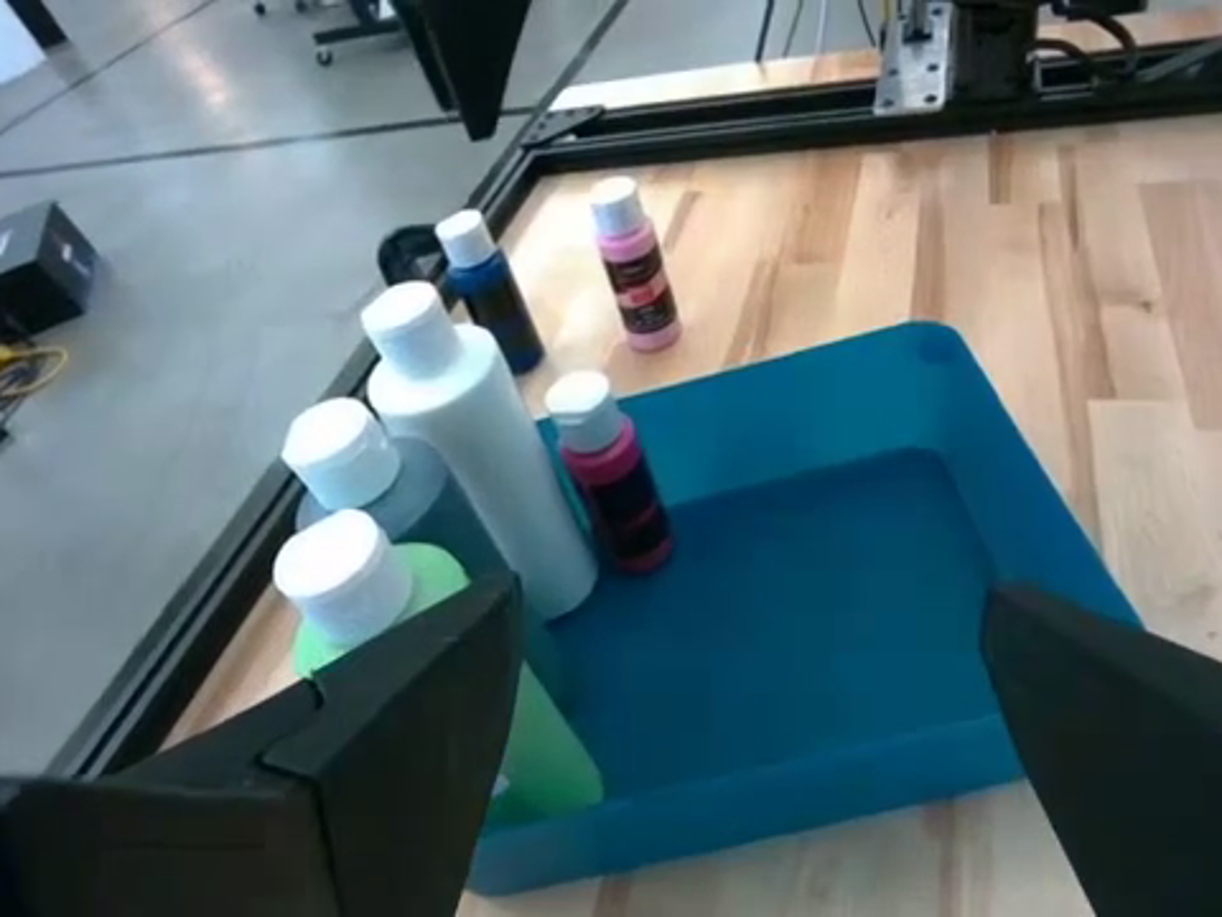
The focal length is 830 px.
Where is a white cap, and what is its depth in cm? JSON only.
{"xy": [342, 574], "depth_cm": 19.7}
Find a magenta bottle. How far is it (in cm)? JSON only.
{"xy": [630, 245], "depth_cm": 45.3}
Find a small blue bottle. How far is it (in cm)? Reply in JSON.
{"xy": [482, 281], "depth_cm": 47.0}
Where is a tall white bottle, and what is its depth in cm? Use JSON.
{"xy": [444, 393], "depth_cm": 28.4}
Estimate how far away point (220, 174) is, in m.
3.359
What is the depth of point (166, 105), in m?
4.114
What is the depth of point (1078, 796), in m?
0.086
